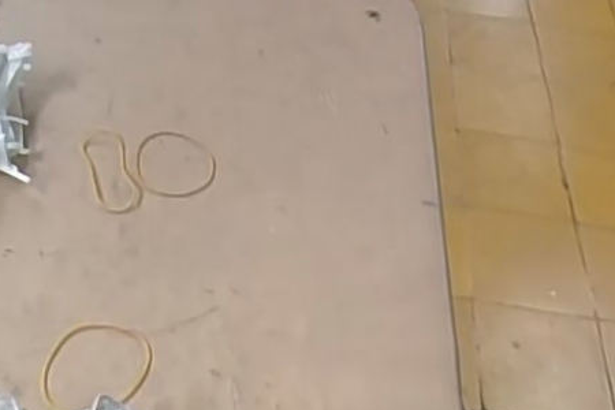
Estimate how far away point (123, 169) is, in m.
0.46
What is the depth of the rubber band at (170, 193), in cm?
47.2
